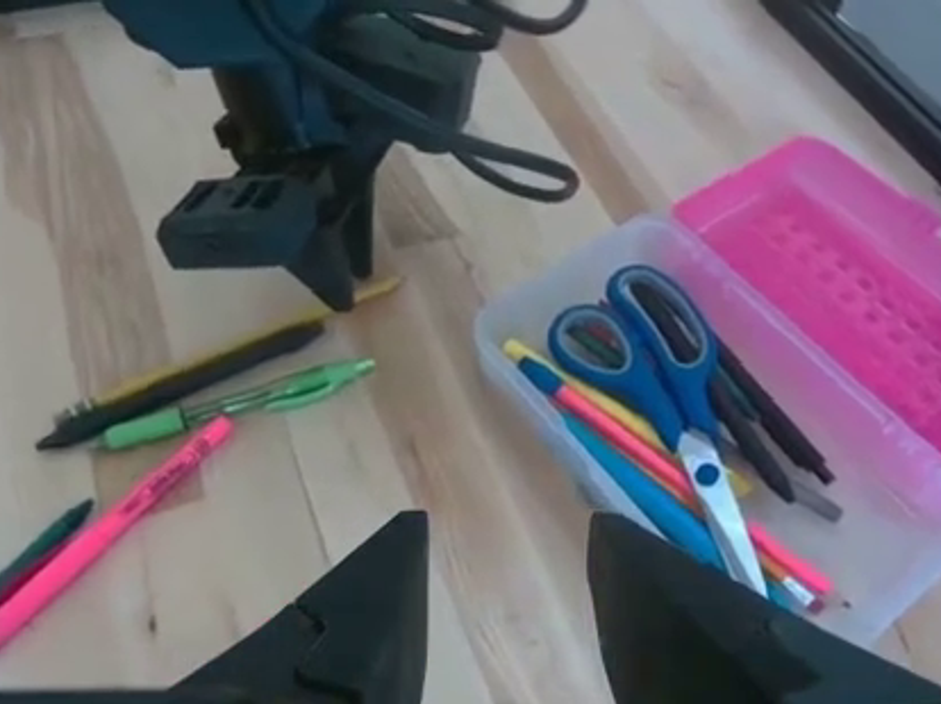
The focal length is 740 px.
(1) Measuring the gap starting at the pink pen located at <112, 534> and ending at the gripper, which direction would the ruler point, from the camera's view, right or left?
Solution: right
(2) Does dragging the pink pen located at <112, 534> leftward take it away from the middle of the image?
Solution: yes
